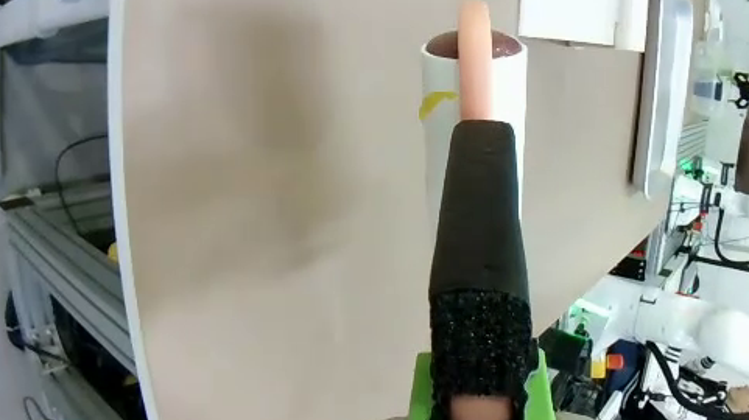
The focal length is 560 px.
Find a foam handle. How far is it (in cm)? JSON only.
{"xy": [477, 245], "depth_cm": 11.3}
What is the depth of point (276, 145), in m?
0.270
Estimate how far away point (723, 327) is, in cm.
99.2
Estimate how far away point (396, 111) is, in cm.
34.4
